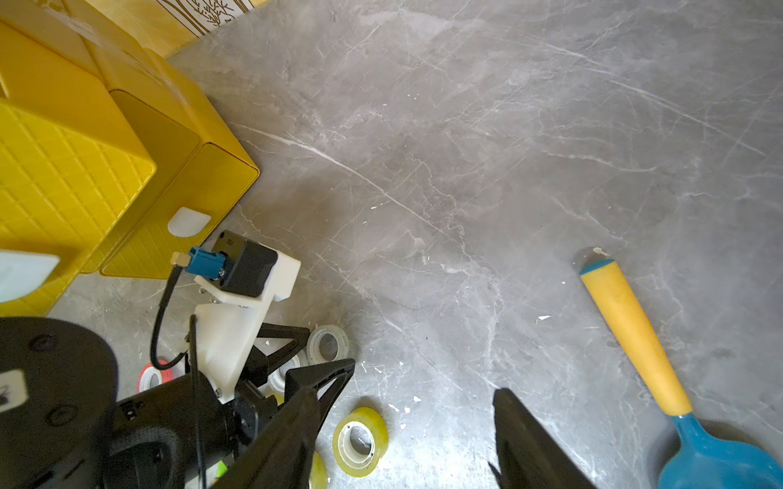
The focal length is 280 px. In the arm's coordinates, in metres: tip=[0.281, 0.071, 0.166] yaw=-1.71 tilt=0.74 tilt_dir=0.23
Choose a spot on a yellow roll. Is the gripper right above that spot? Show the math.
Yellow roll: at (360, 442)
Spot straight below the gripper: (457, 347)
Gap right in the image ≈ -0.093 m
Gap up in the image ≈ -0.084 m
Image right, in the arm's axes = (cos(yaw), sin(yaw)) = (cos(-1.71), sin(-1.71)) = (-0.139, -0.990)
Image up, in the arm's axes = (-sin(yaw), cos(yaw)) = (0.990, -0.139)
Move = gap right · image right + gap up · image up = -0.093 · (-0.139, -0.990) + (-0.084) · (0.990, -0.139) = (-0.070, 0.104) m
Goal = tip + move = (0.281, 0.071) + (-0.070, 0.104) = (0.211, 0.175) m
Distance to move = √((-0.070)² + 0.104²) = 0.125 m
Lined up (within 0.02 m)? 0.125 ≥ 0.02, so no
